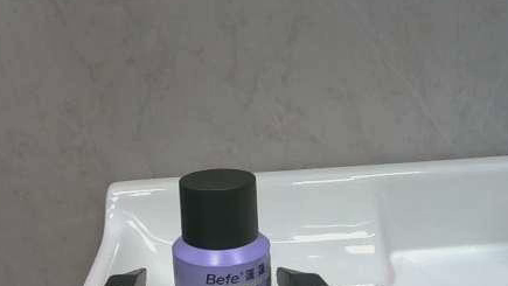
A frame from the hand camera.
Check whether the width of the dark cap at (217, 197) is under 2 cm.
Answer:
Nope
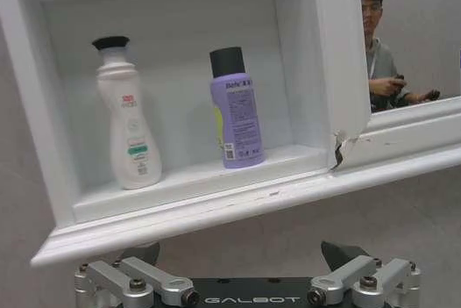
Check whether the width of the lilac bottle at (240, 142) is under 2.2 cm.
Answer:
Nope
